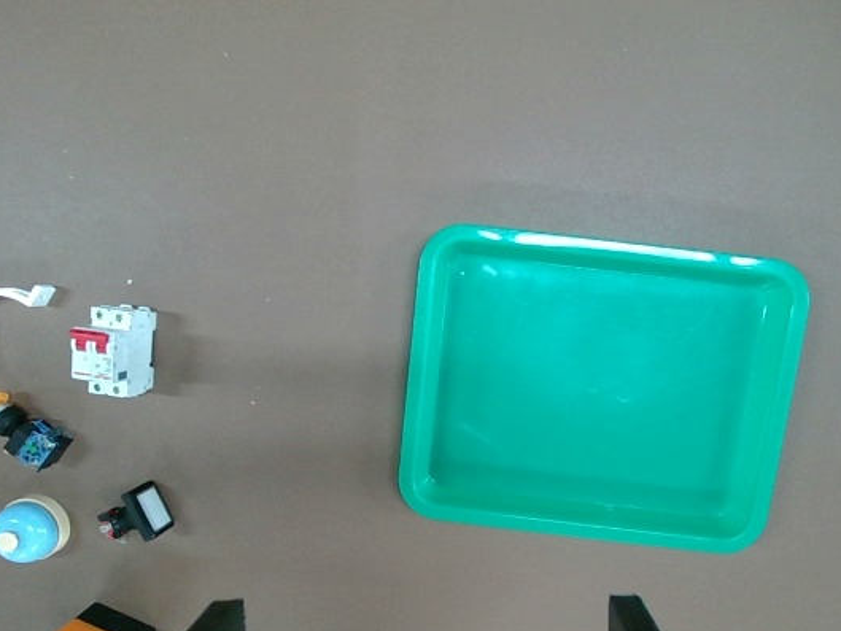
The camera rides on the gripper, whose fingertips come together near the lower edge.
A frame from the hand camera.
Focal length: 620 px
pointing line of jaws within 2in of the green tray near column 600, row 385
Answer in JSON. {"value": false}
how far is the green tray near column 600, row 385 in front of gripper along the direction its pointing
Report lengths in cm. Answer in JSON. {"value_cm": 40.0}
